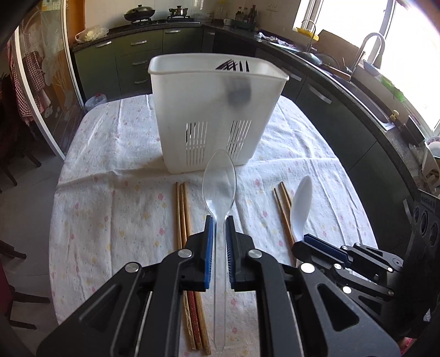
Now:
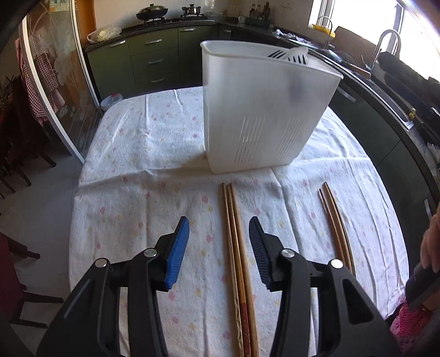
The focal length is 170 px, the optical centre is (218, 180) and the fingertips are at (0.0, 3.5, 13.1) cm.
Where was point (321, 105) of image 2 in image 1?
[266, 108]
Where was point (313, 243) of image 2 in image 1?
[263, 240]
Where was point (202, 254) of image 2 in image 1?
[155, 245]
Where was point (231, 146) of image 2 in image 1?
[180, 150]
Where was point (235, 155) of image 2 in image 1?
[185, 157]
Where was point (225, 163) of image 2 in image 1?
[178, 164]
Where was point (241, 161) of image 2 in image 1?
[193, 162]
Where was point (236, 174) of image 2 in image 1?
[190, 174]
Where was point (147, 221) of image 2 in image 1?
[111, 215]
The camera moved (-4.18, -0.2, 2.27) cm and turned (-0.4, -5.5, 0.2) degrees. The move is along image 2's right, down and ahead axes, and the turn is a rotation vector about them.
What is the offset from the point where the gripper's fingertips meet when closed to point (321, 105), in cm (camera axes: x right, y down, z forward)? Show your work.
Same point in image 1: (266, 108)
Lens distortion: too large to triangulate
Estimated depth ≈ 14.9 cm
Right of the camera ≈ 11.4 cm
Down from the camera ≈ -8.3 cm
Offset = (right, down, depth) - fingertips = (11.4, -8.3, 14.9) - (0.0, 3.5, 13.1) = (11.4, -11.8, 1.8) cm
Is that point where the fingertips would close? no
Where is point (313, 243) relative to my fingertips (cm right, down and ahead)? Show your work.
Same point in image 1: (263, 240)
Lens distortion: too large to triangulate
Estimated depth ≈ 18.4 cm
Right of the camera ≈ 12.3 cm
Down from the camera ≈ 8.2 cm
Offset = (right, down, depth) - fingertips = (12.3, 8.2, 18.4) - (0.0, 3.5, 13.1) = (12.3, 4.7, 5.3) cm
Is that point where the fingertips would close? no
